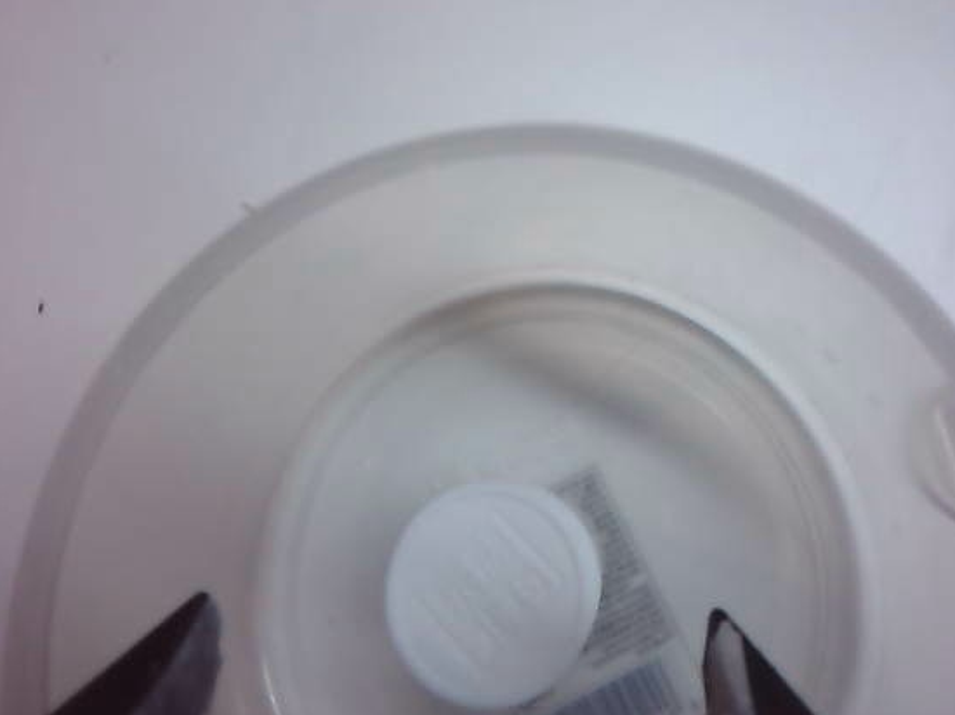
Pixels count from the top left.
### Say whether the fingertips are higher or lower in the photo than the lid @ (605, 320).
lower

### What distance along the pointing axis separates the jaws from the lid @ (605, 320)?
roughly 10.4 cm

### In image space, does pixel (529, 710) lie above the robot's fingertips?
no

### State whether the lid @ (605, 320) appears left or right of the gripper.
right

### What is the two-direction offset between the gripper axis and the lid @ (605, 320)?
2.5 cm to the right / 2.5 cm down

